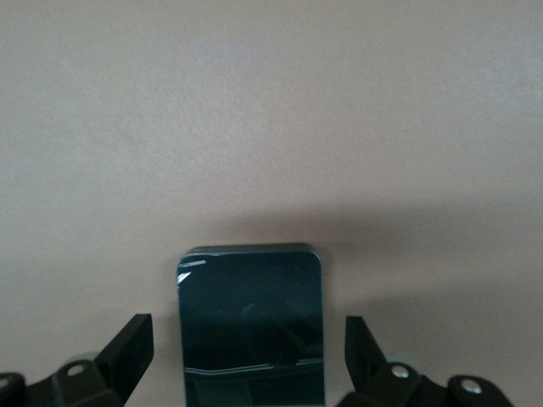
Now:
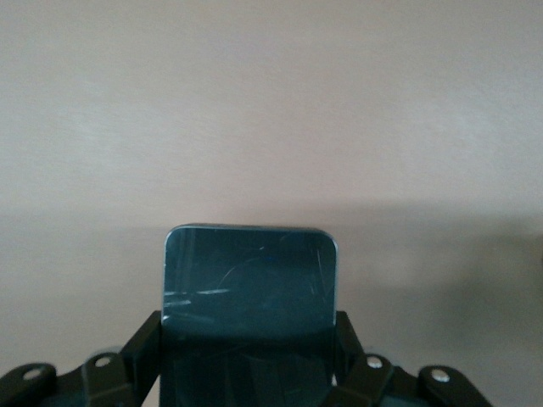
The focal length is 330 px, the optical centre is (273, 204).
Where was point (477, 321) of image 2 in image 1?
out of view
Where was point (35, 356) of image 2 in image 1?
[481, 173]
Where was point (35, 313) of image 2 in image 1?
[478, 116]
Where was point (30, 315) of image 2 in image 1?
[473, 120]
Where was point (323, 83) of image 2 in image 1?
out of view
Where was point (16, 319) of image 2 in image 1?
[456, 127]
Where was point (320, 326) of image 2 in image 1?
moved
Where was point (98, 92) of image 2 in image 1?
out of view
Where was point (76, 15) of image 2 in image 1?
out of view
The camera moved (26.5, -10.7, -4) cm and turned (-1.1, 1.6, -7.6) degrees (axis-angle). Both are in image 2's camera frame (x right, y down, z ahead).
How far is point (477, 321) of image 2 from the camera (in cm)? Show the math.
In image 1: out of view, so can't triangulate
Estimated depth ≈ 21.8 cm
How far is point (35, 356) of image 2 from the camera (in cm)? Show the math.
In image 1: (481, 173)
Lens distortion: small
With the camera's turn undone = (481, 173) rotated by (1.1, -1.6, 7.6) degrees = (471, 194)
Shift in x = 471 − 35 = 436 px
Pixels from centre = 471 − 273 = 198 px
Depth = (focal length × move right − pixels from centre × move ahead) ÷ shift = (330 × 26.5 − 198 × (-4)) ÷ 436 = (8745 − (-792)) ÷ 436 = 9537 ÷ 436 = 21.9 cm
